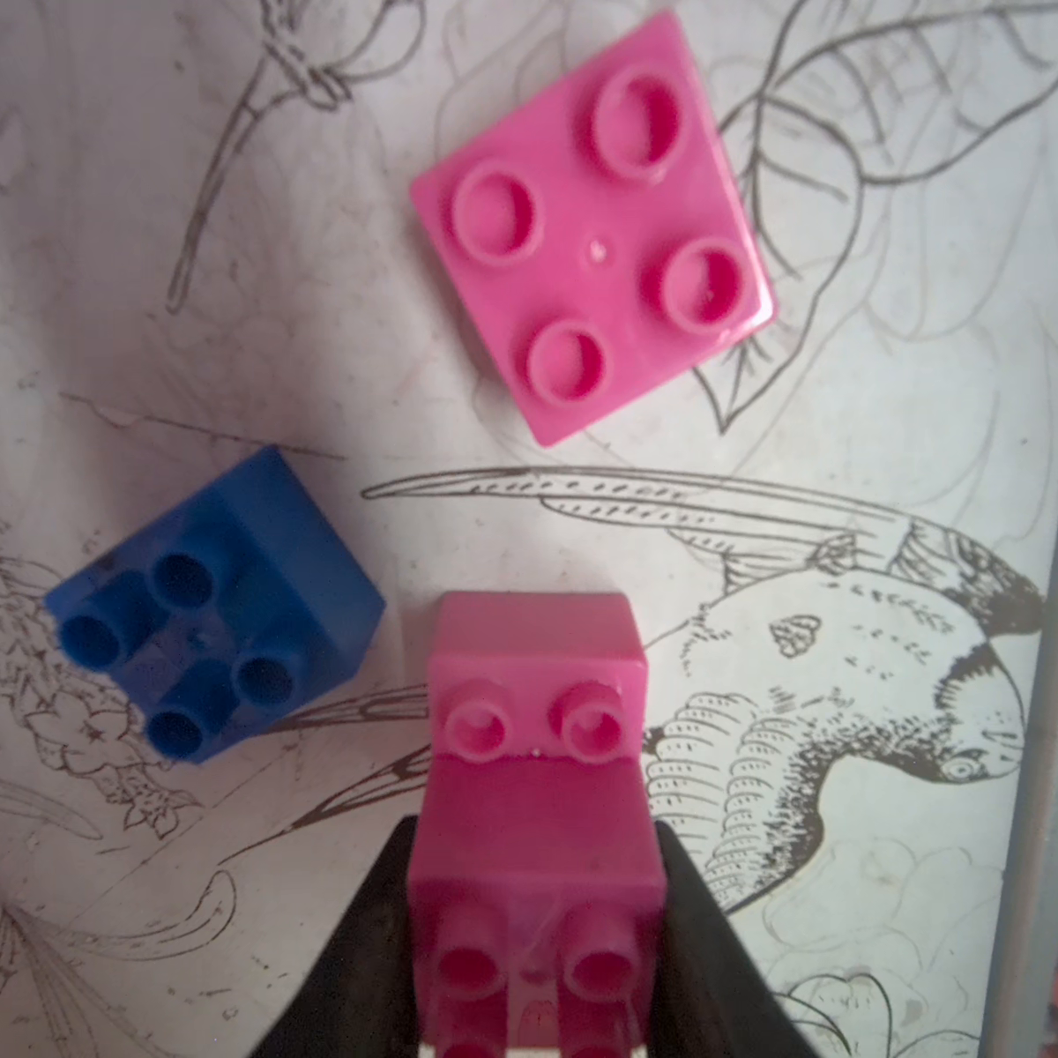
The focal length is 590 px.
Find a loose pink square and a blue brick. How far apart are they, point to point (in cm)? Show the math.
Loose pink square: at (589, 224), depth ~ 6.4 cm
Blue brick: at (215, 610), depth ~ 7.9 cm
Offset in the image plane ~ 6.3 cm
Depth offset = 7.9 - 6.4 = 1.5 cm
Straight-line distance = sqrt(offset in the image plane**2 + depth offset**2) = sqrt(6.3**2 + 1.5**2) = 6.5 cm
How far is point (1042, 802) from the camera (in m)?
0.12
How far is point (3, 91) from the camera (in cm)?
7.7
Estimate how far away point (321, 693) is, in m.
0.09
